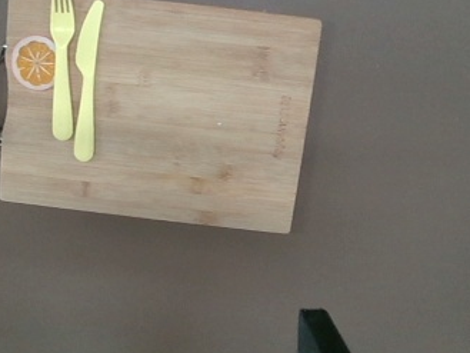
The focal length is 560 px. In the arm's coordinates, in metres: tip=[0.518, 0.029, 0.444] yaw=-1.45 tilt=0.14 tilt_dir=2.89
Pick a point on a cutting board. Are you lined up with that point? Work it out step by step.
Cutting board: at (203, 85)
Going straight down, the gripper lands at: (182, 82)
Error right in the image ≈ 0.023 m
Error up in the image ≈ -0.003 m
Image right, in the arm's axes = (cos(yaw), sin(yaw)) = (cos(-1.45), sin(-1.45)) = (0.121, -0.993)
Image up, in the arm's axes = (-sin(yaw), cos(yaw)) = (0.993, 0.121)
Move = error right × image right + error up × image up = 0.023 × (0.121, -0.993) + (-0.003) × (0.993, 0.121) = (0.000, -0.023) m
New position = tip + move = (0.518, 0.029) + (0.000, -0.023) = (0.518, 0.006) m
Length of the move = √(0.000² + (-0.023)²) = 0.023 m
Lined up (within 0.02 m)? 0.023 ≥ 0.02, so no
